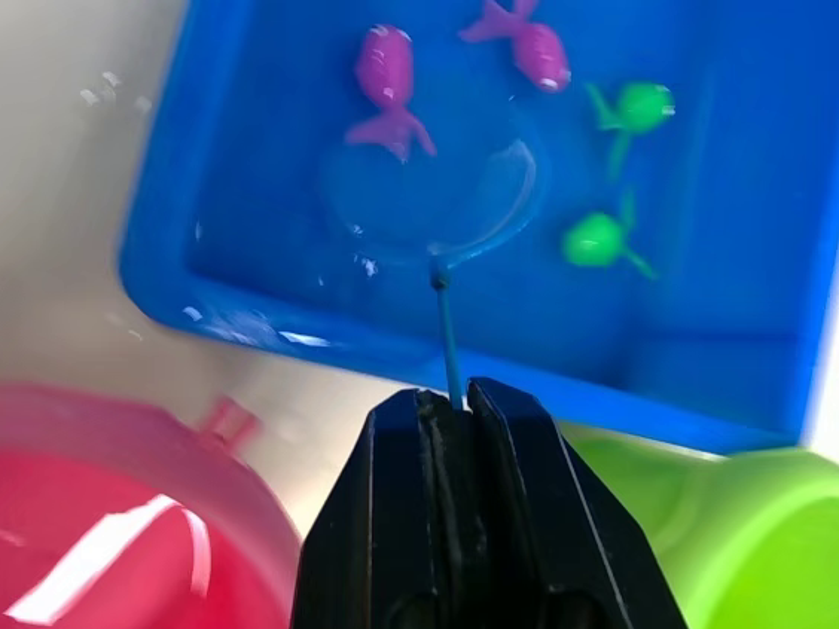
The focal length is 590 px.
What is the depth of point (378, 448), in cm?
6.9
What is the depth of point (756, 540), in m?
0.139
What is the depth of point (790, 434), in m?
0.167
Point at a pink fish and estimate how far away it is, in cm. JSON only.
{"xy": [386, 63], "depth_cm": 17.2}
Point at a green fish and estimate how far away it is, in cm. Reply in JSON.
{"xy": [643, 107], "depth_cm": 21.0}
